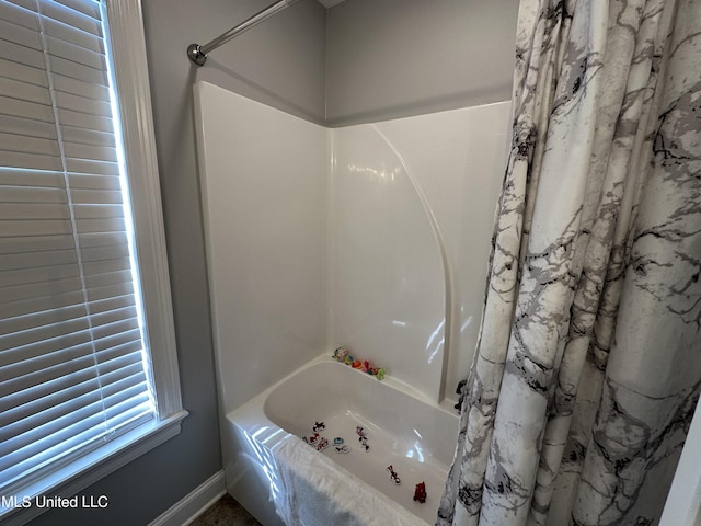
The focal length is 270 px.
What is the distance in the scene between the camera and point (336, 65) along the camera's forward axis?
1663 mm

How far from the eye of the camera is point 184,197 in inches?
44.7

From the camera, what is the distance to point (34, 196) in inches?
31.5

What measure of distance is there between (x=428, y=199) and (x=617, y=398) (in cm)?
104

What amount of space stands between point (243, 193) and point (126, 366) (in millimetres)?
843

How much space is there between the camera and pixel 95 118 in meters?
0.89

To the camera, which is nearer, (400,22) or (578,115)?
(578,115)

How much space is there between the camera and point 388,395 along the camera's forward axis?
5.34 feet

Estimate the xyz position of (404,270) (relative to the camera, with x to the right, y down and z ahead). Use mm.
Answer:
(306, 40, 1528)

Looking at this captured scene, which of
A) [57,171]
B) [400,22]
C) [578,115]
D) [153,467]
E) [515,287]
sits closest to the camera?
[578,115]

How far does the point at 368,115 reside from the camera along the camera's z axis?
5.18 feet

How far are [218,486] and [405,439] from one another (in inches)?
40.6

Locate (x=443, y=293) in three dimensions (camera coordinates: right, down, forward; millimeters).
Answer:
(486, 158, 1424)

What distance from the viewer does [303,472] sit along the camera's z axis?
1019mm

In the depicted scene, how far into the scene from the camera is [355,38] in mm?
1570

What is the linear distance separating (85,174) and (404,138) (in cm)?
133

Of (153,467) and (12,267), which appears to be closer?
(12,267)

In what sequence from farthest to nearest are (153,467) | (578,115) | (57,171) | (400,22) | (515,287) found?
(400,22) > (153,467) > (57,171) > (515,287) > (578,115)

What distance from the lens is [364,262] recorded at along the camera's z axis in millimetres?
1678

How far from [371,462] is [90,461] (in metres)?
1.26

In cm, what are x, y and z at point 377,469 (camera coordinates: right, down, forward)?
(15, 114, 150)

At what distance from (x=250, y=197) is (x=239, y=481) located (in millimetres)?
1400

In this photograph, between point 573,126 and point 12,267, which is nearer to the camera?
point 573,126
